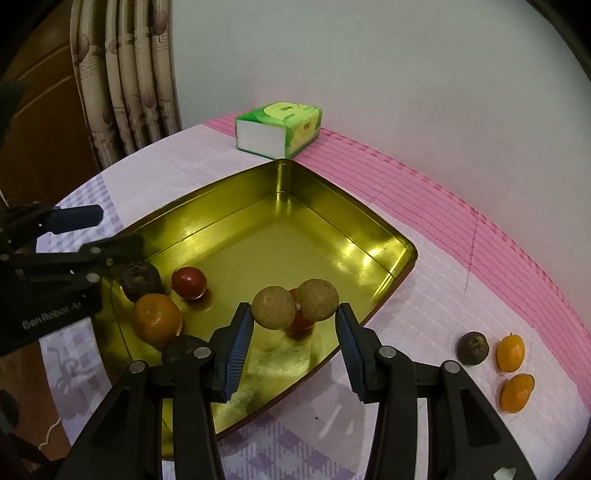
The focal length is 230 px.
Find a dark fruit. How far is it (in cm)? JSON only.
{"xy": [140, 279], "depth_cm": 15.7}
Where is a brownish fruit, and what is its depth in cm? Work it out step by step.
Location: (317, 295)
Edge pixels: (308, 280), (327, 318)
Apparent size = √((327 − 308)² + (318 − 280)²) = 42 px
True size ≈ 2.2 cm
Distance from the camera = focal length × true size / apparent size = 230 × 2.2 / 42 = 12.0 cm
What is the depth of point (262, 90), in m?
0.462
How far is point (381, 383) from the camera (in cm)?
6.4
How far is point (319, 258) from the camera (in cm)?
21.5
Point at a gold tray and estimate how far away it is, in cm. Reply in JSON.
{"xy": [272, 224], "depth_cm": 23.8}
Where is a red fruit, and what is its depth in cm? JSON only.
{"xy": [189, 282], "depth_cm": 16.3}
